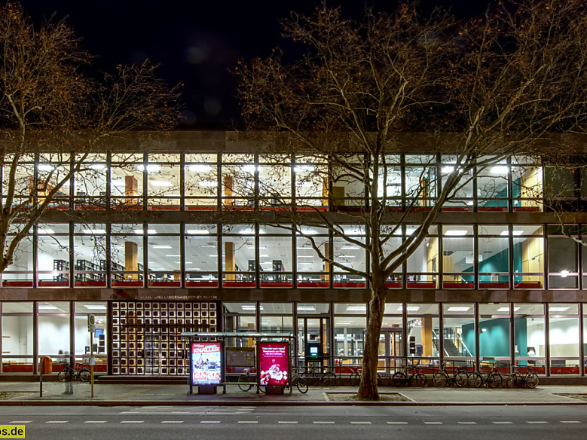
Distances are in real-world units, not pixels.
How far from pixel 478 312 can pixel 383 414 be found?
11.1 m

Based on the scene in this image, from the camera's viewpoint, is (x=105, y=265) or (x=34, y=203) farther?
(x=105, y=265)

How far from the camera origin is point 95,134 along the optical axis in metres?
22.8

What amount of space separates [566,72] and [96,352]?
2092cm

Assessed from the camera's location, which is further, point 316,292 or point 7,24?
point 316,292

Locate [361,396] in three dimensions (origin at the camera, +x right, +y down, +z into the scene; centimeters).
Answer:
(215, 560, 1991)

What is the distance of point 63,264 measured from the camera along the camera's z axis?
27199 millimetres

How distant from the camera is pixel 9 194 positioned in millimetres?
20945

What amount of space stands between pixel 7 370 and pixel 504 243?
70.3 ft

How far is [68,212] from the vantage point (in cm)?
2655

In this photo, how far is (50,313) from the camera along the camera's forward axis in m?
26.9

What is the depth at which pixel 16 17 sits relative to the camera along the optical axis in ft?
64.9

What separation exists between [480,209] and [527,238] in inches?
93.8

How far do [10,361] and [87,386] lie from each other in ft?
15.1

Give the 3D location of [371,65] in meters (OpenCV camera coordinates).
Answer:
(2.37, -4.71, 19.17)

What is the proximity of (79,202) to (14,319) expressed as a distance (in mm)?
7497

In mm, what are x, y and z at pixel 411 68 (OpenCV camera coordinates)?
(3567, -4584, 18980)

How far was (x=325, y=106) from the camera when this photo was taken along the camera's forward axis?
2239 centimetres

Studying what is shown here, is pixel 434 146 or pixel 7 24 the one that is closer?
pixel 7 24

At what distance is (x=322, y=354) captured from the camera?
1030 inches

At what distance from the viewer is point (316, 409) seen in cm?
1797
